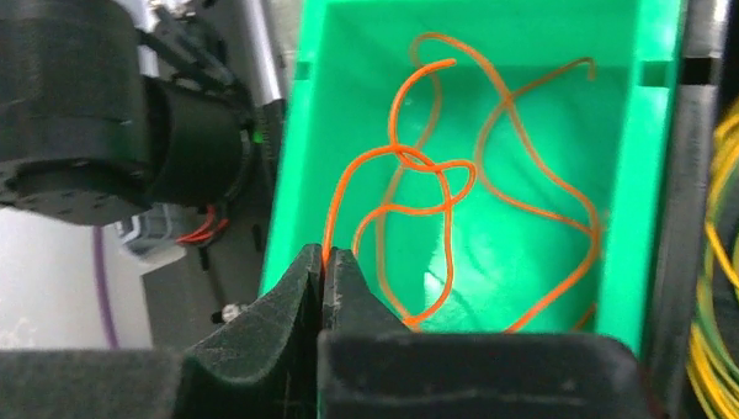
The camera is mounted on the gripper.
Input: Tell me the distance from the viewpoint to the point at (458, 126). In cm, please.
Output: 24.2 cm.
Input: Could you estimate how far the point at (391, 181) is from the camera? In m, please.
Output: 0.250 m.
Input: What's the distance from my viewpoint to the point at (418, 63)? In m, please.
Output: 0.226 m.
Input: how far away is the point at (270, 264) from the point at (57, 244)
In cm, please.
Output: 26.6 cm.
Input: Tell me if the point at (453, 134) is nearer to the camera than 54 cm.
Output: Yes.
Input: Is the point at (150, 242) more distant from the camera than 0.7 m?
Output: No.
